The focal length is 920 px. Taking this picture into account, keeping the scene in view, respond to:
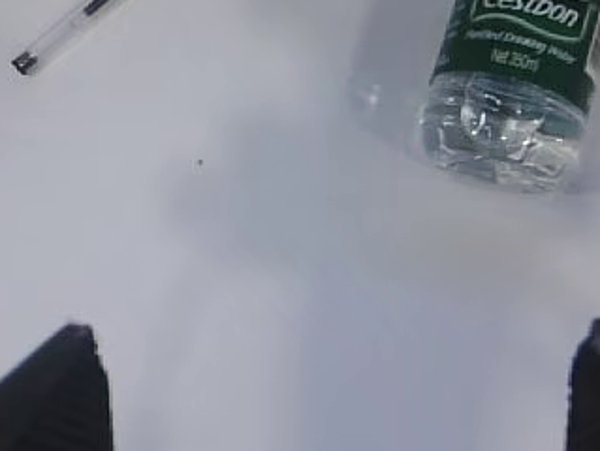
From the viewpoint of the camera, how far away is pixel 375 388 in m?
0.367

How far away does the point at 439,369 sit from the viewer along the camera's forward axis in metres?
0.364

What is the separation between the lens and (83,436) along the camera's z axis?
110 mm

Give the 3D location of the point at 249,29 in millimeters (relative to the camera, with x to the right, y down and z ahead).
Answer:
(-23, -87, 406)

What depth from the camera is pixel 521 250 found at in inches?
14.42

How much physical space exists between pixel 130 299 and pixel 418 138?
0.138 meters

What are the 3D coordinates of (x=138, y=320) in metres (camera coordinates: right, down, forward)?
(-0.067, 0.039, 0.390)

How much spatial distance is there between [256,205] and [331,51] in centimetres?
7.5

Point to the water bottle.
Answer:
[525,21]

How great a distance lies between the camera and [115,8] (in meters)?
0.420

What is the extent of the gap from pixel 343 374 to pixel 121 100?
0.509ft

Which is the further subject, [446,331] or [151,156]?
[151,156]

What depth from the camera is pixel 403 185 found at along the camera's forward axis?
1.247 ft

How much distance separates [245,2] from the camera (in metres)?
0.409

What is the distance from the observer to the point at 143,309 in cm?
39.0

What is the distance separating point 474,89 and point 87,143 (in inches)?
7.00

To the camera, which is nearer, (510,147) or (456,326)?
(510,147)

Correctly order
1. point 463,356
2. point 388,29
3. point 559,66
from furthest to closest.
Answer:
1. point 388,29
2. point 463,356
3. point 559,66
